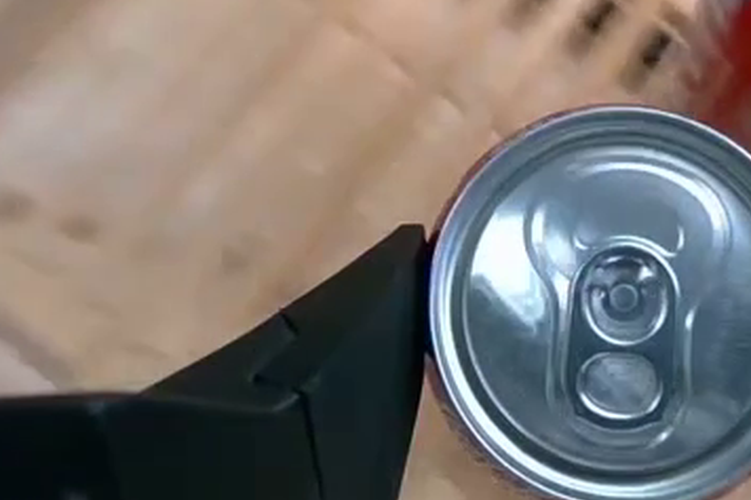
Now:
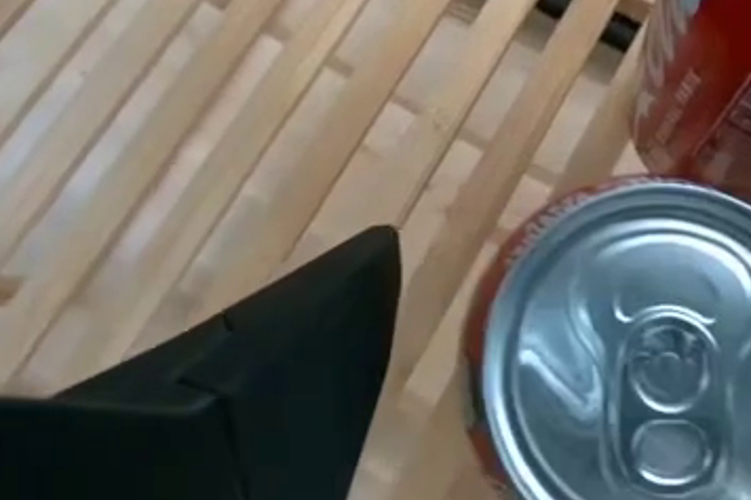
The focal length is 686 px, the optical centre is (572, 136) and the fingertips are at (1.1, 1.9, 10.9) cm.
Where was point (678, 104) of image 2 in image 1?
[712, 92]
